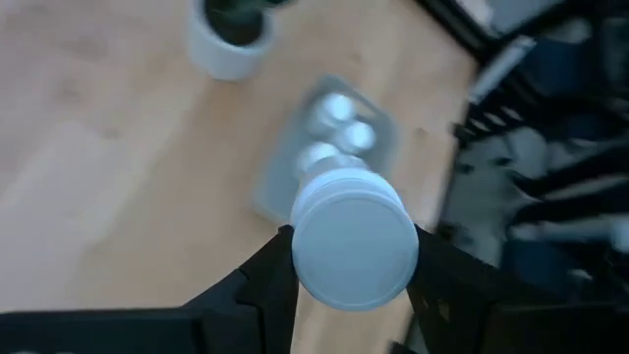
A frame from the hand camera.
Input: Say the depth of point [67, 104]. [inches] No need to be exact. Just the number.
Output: 13
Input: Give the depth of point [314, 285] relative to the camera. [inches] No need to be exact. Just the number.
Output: 3
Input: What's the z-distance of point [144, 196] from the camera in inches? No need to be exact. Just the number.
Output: 14
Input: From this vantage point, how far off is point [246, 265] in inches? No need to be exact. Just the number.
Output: 3
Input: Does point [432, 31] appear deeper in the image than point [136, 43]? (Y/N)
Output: Y
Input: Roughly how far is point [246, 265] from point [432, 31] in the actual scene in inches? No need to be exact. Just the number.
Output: 28
